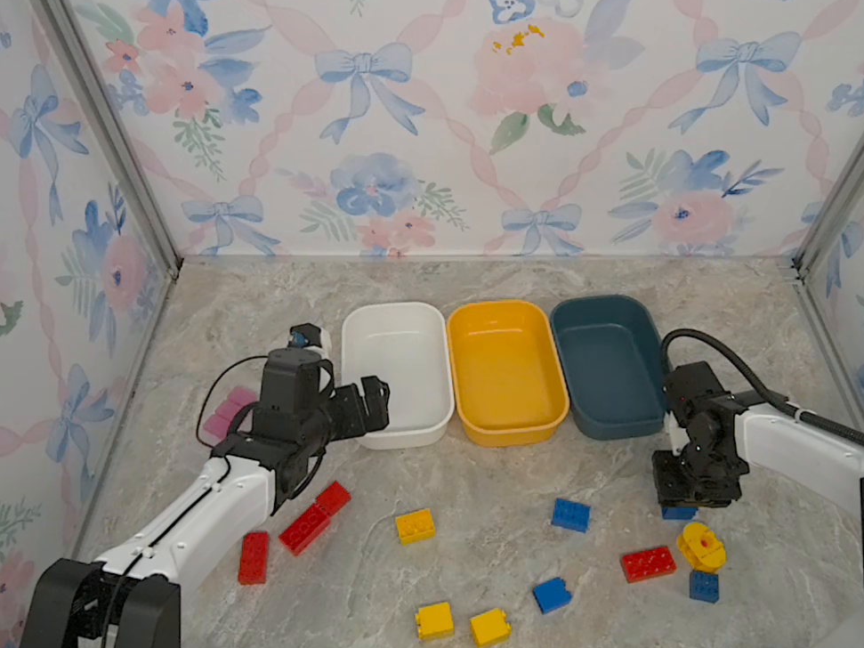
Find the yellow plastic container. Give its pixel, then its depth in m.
(512, 392), 1.038 m
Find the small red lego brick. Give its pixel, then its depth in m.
(254, 568), 0.874 m
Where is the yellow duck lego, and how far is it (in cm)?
(698, 543), 87.3 cm
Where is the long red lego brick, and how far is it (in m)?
(335, 497), 0.936 m
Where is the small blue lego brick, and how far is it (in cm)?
(705, 586), 84.6 cm
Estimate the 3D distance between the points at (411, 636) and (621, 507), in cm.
33.6
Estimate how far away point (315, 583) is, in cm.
86.6
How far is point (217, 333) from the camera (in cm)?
112.8
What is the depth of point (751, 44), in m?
0.955
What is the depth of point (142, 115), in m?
1.031
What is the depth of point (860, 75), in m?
0.990
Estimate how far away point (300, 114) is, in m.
1.040
